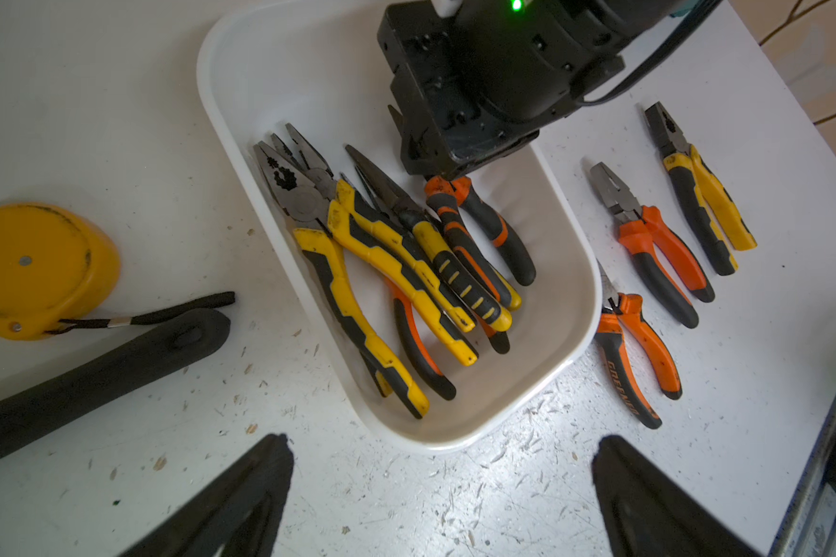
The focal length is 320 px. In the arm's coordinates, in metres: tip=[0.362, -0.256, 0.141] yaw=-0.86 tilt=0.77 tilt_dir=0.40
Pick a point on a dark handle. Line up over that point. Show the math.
Dark handle: pixel (103, 366)
Going straight down, the gripper lands at: (399, 405)
Gap right in the image ≈ -0.151 m
Gap up in the image ≈ 0.021 m
Image right, in the arm's axes = (cos(yaw), sin(yaw)) = (cos(-0.86), sin(-0.86)) = (0.652, -0.758)
Image up, in the arm's axes = (-sin(yaw), cos(yaw)) = (0.758, 0.652)
Move = gap right × image right + gap up × image up = -0.151 × (0.652, -0.758) + 0.021 × (0.758, 0.652) = (-0.083, 0.128) m
Goal = tip + move = (0.362, -0.256) + (-0.083, 0.128) = (0.279, -0.128) m
Distance to move = √((-0.083)² + 0.128²) = 0.153 m
Already lined up (within 0.02 m)? 0.153 ≥ 0.02, so no
